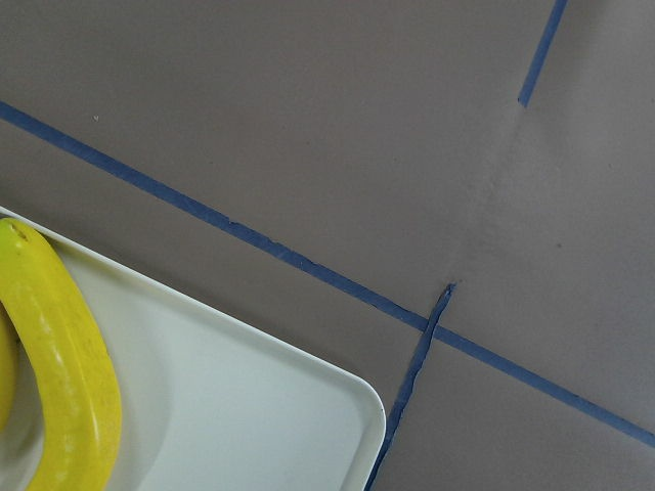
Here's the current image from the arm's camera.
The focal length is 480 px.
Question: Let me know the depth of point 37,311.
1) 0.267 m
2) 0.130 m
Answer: 1

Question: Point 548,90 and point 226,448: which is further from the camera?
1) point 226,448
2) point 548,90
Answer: 2

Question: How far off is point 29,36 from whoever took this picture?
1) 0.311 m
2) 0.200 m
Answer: 1

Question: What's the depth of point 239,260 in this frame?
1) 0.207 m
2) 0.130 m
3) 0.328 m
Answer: 3

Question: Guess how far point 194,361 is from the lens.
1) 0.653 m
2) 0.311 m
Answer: 2

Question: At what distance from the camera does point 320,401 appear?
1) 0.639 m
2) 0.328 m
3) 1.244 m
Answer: 2

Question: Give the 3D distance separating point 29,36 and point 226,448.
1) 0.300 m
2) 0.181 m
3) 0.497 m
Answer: 1

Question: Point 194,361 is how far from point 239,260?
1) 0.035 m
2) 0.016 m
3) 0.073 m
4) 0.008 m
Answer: 3

